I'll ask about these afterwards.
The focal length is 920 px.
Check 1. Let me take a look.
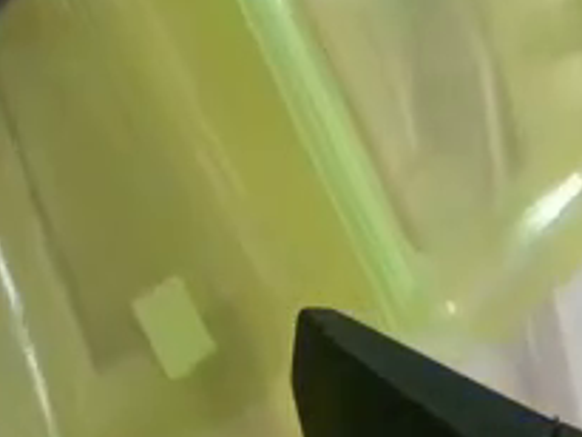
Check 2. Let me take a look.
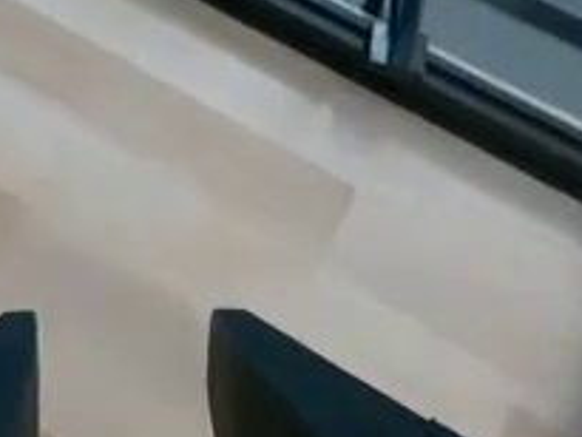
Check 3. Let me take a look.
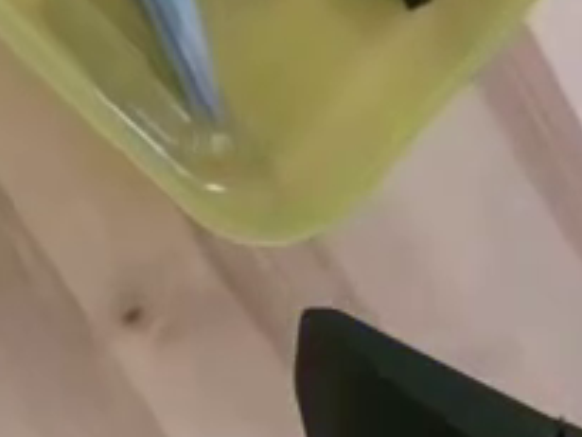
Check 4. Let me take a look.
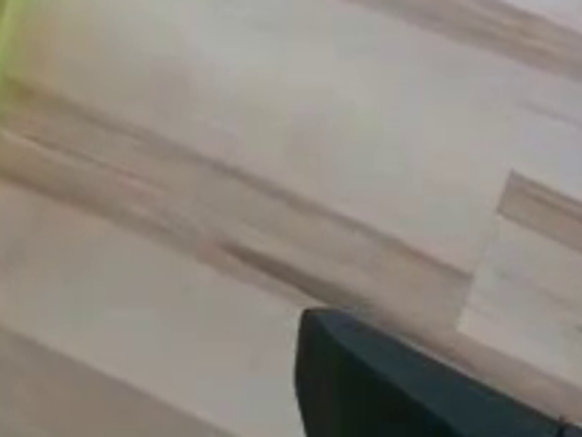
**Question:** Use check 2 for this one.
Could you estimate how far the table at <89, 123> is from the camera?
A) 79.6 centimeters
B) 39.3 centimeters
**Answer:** B

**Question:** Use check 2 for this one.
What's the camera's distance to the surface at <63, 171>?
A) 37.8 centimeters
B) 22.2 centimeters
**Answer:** A

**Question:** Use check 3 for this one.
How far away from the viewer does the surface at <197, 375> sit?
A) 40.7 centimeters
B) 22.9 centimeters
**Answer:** B

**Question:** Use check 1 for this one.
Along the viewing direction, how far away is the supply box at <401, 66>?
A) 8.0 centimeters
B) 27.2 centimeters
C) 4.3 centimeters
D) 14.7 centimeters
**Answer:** B

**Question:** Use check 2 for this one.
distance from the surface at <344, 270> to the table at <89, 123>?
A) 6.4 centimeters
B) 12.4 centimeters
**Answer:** B

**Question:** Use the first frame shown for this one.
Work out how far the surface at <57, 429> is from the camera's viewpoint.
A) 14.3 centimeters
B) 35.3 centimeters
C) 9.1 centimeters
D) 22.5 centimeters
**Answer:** D

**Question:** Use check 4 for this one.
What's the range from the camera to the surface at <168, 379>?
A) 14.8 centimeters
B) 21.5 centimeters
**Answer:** B

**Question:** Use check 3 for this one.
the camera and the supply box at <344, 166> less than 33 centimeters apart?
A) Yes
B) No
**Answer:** A

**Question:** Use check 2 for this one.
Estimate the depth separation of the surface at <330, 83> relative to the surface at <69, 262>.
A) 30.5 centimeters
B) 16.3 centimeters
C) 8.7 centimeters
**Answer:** C

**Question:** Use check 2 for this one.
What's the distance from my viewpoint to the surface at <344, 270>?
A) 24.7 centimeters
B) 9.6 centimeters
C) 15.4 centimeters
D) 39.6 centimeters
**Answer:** D

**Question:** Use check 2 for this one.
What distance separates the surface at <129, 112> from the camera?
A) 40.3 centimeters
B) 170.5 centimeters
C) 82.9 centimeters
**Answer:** A

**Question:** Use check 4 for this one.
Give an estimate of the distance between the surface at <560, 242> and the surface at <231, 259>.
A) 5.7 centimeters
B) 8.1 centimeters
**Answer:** B

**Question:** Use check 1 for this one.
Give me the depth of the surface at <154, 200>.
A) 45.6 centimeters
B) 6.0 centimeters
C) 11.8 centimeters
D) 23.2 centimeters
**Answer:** D

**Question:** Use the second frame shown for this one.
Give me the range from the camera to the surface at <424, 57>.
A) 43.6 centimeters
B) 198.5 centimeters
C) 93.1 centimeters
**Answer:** A

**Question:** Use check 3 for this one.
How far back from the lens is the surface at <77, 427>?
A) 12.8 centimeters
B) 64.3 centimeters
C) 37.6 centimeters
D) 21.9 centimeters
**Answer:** D

